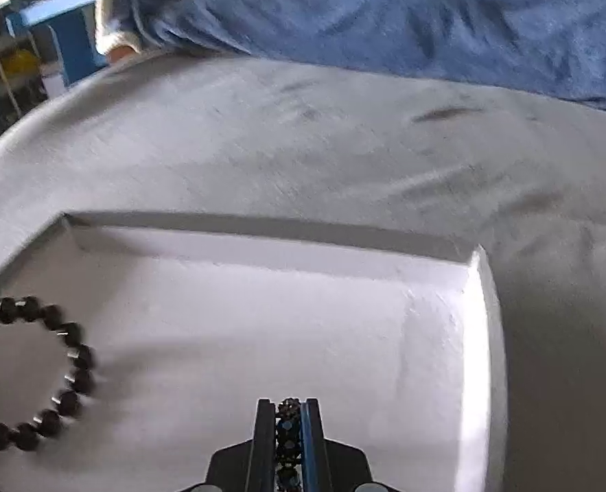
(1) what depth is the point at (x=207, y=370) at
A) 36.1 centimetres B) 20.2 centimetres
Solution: B)
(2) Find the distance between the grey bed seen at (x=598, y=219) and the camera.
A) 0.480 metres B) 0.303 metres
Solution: B)
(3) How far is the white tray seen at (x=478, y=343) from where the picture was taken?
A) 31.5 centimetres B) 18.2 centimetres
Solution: B)
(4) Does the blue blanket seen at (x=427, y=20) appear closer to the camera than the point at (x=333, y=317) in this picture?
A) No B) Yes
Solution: A)
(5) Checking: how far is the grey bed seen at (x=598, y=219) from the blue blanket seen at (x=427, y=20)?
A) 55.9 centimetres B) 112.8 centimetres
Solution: A)
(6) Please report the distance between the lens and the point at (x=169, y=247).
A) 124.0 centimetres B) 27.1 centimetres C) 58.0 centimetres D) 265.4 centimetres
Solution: B)
